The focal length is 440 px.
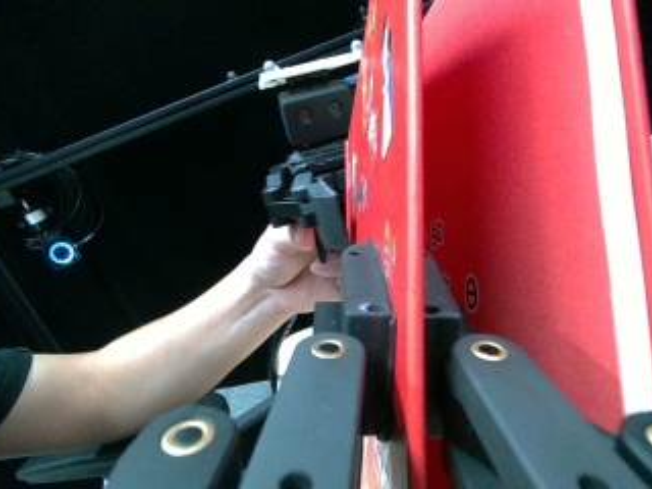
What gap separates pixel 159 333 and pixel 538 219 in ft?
1.362

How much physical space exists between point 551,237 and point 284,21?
111.2 cm

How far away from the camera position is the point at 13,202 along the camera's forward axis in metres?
1.043

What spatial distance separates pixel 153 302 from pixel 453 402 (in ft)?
4.272

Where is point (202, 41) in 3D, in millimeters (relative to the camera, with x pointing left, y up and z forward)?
(290, 479, 1051)

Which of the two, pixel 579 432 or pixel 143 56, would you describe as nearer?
pixel 579 432

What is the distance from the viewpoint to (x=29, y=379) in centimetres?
42.4

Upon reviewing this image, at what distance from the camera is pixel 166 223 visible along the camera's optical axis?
1186mm

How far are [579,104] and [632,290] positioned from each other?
0.033 meters

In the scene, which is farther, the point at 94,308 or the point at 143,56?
the point at 94,308

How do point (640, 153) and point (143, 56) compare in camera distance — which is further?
point (143, 56)

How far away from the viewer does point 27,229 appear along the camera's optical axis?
1.094m

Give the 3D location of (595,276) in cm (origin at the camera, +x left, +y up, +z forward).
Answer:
(-4.6, -0.5, 7.3)

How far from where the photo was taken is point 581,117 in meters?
0.076

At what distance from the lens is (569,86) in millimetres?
78

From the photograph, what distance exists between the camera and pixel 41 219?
1.089 m

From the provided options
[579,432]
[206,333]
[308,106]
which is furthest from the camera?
[206,333]

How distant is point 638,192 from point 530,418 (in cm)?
4.2

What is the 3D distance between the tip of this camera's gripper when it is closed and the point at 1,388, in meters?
0.441

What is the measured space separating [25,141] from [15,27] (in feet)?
0.826

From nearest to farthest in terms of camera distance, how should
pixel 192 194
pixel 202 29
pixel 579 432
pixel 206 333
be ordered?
pixel 579 432, pixel 206 333, pixel 202 29, pixel 192 194

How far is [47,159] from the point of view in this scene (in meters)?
0.998

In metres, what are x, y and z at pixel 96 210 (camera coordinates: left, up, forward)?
(0.590, 0.087, 1.155)

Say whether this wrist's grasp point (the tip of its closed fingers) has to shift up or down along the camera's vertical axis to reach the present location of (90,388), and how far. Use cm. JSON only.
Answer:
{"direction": "down", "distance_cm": 13.6}

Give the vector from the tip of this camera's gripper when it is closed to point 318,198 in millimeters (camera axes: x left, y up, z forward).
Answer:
(15, 26, 73)

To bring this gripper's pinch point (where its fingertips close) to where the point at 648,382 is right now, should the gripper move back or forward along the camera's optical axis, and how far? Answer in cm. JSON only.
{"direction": "back", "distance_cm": 4.6}

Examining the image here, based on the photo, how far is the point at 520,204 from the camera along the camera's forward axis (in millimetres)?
93
